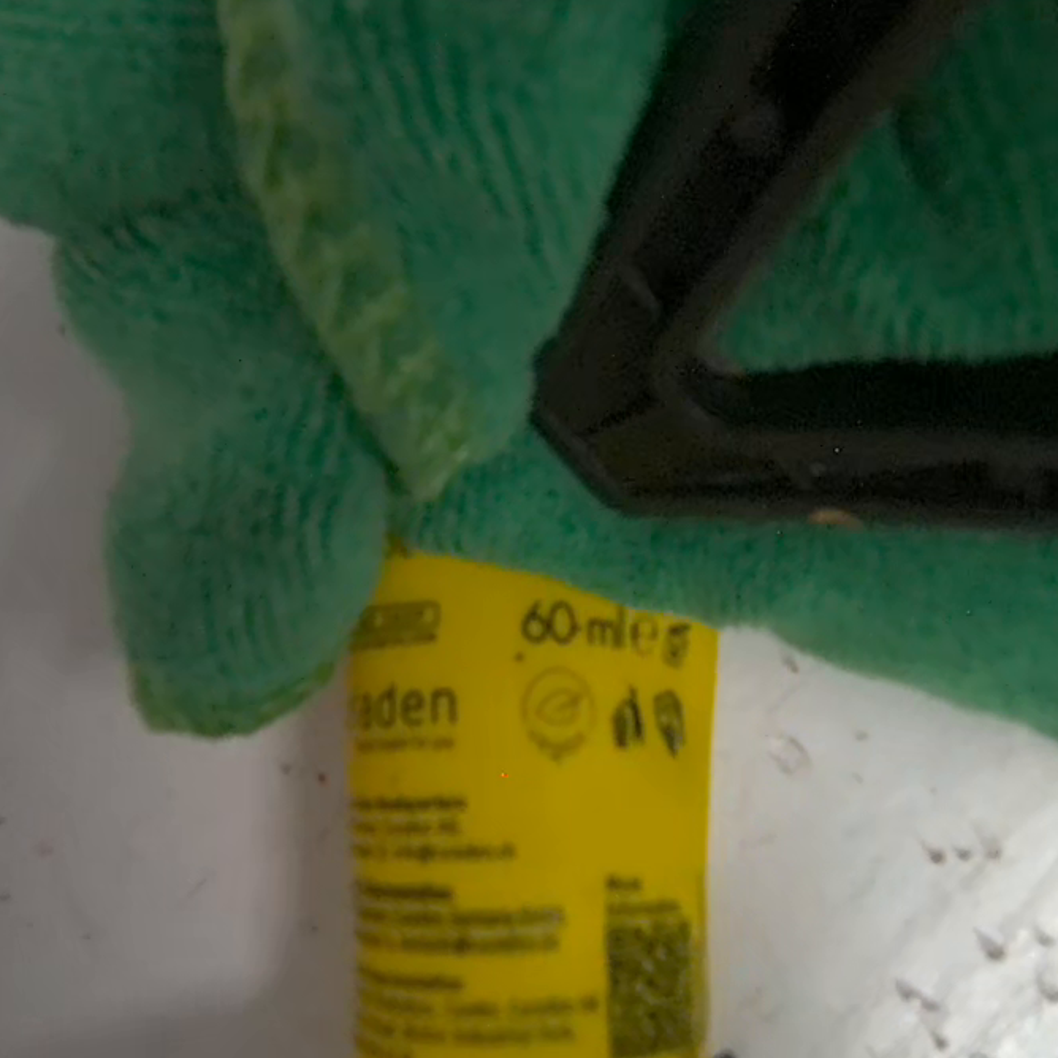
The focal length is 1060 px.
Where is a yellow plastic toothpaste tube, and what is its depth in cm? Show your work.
Pixel: (526, 694)
Edge pixels: (357, 1022), (705, 1022)
Size in the image = 705 - 357 = 348 px
Actual size ~ 2.9 cm
Depth = focal length * actual size / size in the image = 1060 * 2.9 / 348 = 8.8 cm
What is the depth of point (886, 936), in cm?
10.1
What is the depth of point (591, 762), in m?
0.086
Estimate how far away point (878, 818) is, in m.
0.102
